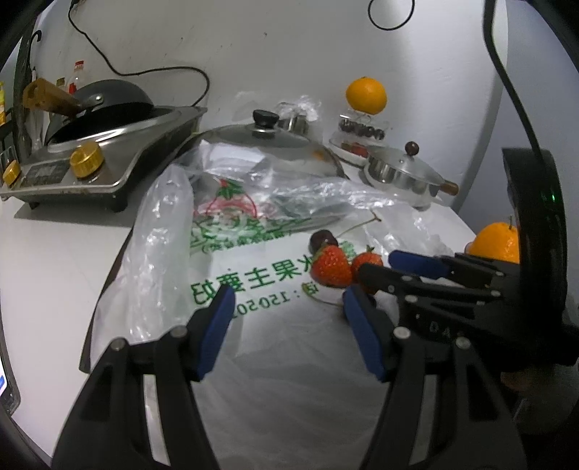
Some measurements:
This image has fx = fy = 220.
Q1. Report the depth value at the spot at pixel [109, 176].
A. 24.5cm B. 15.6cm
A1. B

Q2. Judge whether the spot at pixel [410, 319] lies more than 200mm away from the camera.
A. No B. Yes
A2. A

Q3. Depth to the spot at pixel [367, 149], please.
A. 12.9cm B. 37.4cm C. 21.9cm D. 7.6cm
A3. B

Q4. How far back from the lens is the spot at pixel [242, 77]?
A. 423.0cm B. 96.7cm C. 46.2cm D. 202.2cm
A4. C

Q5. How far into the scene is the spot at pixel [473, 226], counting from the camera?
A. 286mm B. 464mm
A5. B

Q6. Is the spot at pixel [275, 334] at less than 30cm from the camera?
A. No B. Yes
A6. B

